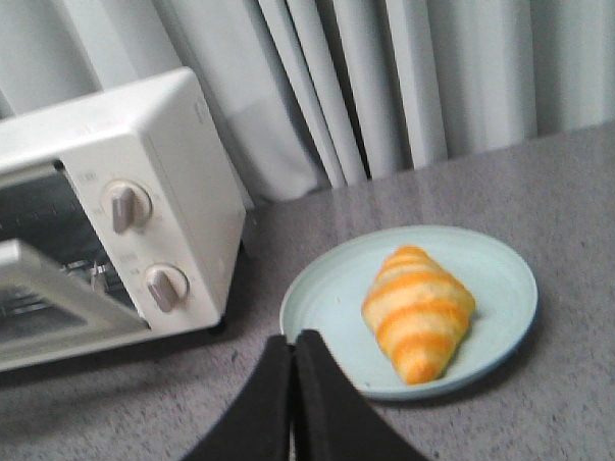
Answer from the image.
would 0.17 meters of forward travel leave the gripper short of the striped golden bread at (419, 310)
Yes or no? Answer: yes
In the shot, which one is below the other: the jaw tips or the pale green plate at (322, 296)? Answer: the jaw tips
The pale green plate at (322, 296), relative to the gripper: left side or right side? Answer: right
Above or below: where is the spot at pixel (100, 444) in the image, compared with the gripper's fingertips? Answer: below
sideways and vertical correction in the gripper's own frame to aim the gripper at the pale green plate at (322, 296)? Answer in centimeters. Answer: right: 2.8 centimeters and down: 14.6 centimeters
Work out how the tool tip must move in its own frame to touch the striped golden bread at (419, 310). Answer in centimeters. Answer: right: 8.9 centimeters, down: 10.3 centimeters and forward: 21.1 centimeters
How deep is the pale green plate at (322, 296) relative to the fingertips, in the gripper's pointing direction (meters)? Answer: 0.314 meters
